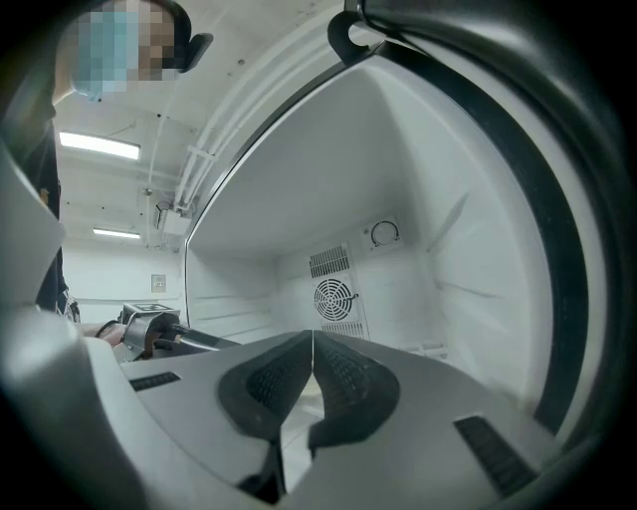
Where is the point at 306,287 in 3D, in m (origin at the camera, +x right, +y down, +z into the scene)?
(-0.019, 0.072, 0.323)

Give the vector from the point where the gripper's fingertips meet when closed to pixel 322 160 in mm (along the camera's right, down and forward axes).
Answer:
(15, -145, 27)

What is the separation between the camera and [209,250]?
0.898ft

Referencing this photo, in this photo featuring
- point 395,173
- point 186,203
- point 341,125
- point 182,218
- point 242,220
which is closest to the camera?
point 341,125

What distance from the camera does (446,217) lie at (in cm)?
7.2

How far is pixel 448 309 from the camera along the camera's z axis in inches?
4.61

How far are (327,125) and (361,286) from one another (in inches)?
9.17

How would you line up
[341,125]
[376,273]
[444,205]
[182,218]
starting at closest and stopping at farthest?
[444,205] < [341,125] < [376,273] < [182,218]

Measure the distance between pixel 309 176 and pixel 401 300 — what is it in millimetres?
221

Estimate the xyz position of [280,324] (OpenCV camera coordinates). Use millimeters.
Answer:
(-88, 177, 357)

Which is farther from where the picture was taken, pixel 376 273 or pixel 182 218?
pixel 182 218

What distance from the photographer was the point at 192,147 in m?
1.183

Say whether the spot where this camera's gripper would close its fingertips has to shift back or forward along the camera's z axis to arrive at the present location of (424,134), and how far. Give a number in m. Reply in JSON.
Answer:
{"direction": "back", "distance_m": 0.053}

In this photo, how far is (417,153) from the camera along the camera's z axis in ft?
0.246

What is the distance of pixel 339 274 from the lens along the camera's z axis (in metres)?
0.279

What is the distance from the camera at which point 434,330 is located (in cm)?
17.3

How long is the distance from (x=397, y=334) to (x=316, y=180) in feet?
0.837

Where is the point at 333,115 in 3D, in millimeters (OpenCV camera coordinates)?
(15, -106, 89)

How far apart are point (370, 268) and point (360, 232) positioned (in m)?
0.066

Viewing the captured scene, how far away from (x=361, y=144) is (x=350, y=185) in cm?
5.9

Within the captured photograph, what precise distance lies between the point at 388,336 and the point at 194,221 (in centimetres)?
37.5

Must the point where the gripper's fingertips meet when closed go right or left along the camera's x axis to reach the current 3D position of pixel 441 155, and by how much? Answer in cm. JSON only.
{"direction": "right", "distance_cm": 6.5}

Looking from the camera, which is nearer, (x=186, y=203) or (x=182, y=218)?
(x=186, y=203)

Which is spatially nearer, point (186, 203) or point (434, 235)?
point (434, 235)

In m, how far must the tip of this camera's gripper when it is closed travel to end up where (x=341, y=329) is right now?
0.190

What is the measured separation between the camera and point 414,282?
204mm

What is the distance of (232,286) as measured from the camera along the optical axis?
297 millimetres
